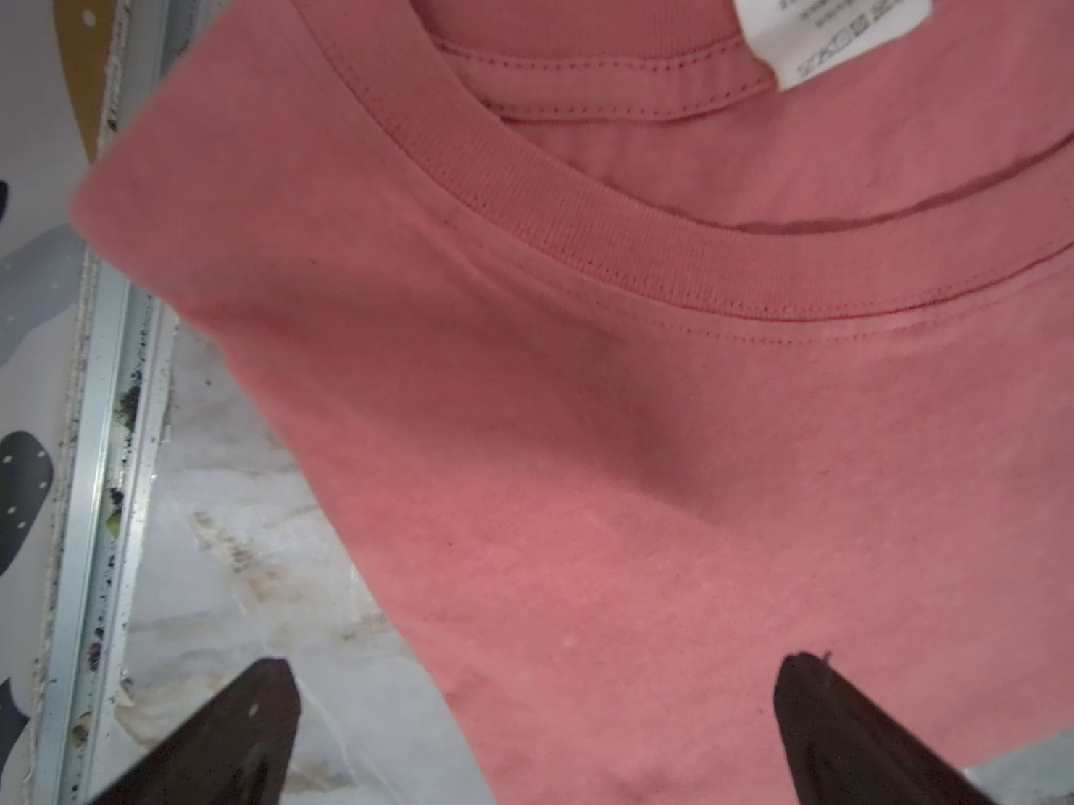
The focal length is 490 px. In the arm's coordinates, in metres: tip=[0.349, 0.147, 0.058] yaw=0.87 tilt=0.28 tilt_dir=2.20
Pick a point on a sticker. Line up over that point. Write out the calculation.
Sticker: at (822, 6)
Where the gripper would land: (533, 563)
Error right in the picture: about 0.059 m
Error up in the picture: about 0.122 m
Picture right, in the arm's axes = (cos(yaw), sin(yaw)) = (cos(0.87), sin(0.87)) = (0.645, 0.764)
Picture up, in the arm's axes = (-sin(yaw), cos(yaw)) = (-0.764, 0.645)
Move = error right * picture right + error up * picture up = 0.059 * (0.645, 0.764) + 0.122 * (-0.764, 0.645) = (-0.055, 0.124) m
Goal = tip + move = (0.349, 0.147) + (-0.055, 0.124) = (0.294, 0.271) m
Distance to move = sqrt((-0.055)^2 + 0.124^2) = 0.136 m
Lined up already (within 0.02 m)? 0.136 >= 0.02, so no
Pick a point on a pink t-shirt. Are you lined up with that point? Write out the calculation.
Pink t-shirt: at (716, 372)
Where the gripper would land: (533, 563)
Error right in the picture: about 0.046 m
Error up in the picture: about 0.051 m
Picture right, in the arm's axes = (cos(yaw), sin(yaw)) = (cos(0.87), sin(0.87)) = (0.645, 0.764)
Picture up, in the arm's axes = (-sin(yaw), cos(yaw)) = (-0.764, 0.645)
Move = error right * picture right + error up * picture up = 0.046 * (0.645, 0.764) + 0.051 * (-0.764, 0.645) = (-0.009, 0.068) m
Goal = tip + move = (0.349, 0.147) + (-0.009, 0.068) = (0.340, 0.215) m
Distance to move = sqrt((-0.009)^2 + 0.068^2) = 0.069 m
Lined up (within 0.02 m)? 0.069 >= 0.02, so no
